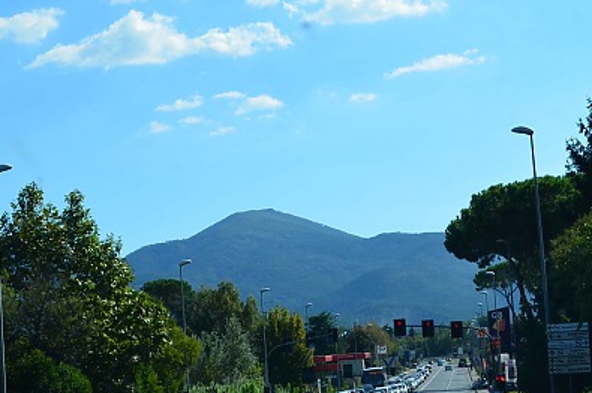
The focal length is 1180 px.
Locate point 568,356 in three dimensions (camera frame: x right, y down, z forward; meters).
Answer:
(9.95, 5.82, 42.89)

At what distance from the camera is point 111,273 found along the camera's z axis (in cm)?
5419

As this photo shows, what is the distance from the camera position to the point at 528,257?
68.4 meters

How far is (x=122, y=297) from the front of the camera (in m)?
54.4

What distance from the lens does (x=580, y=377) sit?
5208cm

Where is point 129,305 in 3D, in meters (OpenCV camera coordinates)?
(-7.66, 5.01, 54.53)

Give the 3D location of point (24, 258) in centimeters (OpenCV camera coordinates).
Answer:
(-1225, 281, 5350)

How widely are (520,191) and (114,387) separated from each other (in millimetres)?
26189

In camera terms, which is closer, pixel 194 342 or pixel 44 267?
pixel 44 267

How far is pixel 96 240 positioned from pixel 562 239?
2212 centimetres

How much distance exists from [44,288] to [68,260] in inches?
77.0

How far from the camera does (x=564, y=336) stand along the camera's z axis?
4301 cm

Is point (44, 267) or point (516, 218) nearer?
point (44, 267)

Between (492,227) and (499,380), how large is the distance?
11098 mm

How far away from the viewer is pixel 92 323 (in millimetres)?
51806

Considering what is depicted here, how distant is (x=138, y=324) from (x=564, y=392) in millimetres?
19711

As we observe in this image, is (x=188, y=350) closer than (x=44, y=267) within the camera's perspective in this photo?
No

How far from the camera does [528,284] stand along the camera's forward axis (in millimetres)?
68014

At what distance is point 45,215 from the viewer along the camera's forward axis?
54.0 metres

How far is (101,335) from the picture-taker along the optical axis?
171 ft

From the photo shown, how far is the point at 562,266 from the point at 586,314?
25.2 feet
